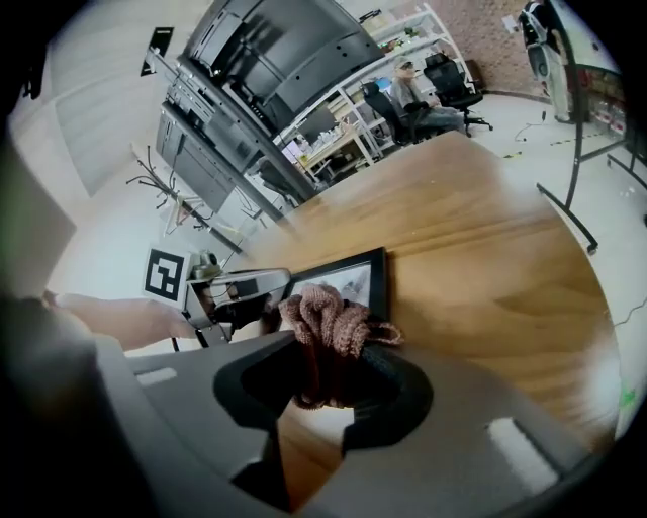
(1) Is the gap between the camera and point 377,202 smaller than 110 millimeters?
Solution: No.
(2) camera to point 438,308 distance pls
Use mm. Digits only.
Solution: 98
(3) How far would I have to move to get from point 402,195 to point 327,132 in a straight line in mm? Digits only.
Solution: 2845
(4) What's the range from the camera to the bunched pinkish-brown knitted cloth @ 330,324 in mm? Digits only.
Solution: 84
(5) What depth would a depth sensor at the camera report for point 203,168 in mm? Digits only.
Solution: 631
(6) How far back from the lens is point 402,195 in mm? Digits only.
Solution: 208
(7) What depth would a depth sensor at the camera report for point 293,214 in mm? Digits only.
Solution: 529
